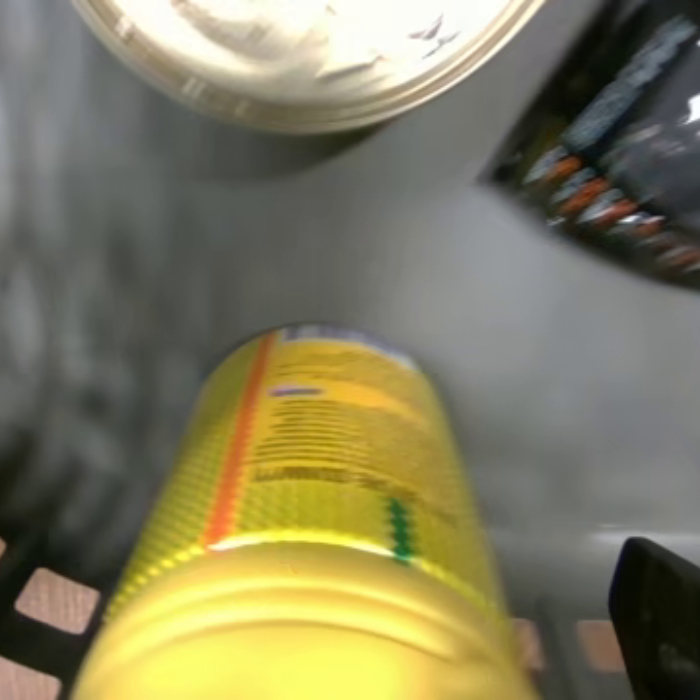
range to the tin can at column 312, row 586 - 0.065 metres.
